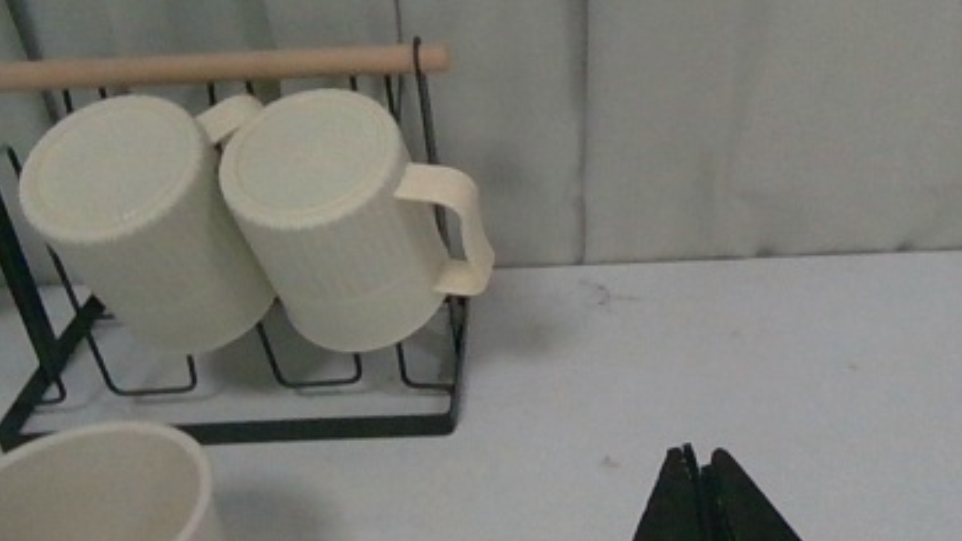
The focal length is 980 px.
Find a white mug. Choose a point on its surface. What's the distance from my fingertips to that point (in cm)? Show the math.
Where the fingertips would meet: pixel (656, 468), depth ≈ 10.0 cm
White mug: pixel (121, 197), depth ≈ 38.6 cm
Ahead = object depth - fingertip depth = 38.6 - 10.0 = 28.6 cm
Right of the fingertips ≈ -18.9 cm
Down from the fingertips ≈ -4.2 cm
Straight-line distance = √(ahead² + right² + down²) = √(28.6² + (-18.9)² + (-4.2)²) = 34.5 cm
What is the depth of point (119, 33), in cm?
49.2
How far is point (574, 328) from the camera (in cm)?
56.2
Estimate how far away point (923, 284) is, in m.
0.592
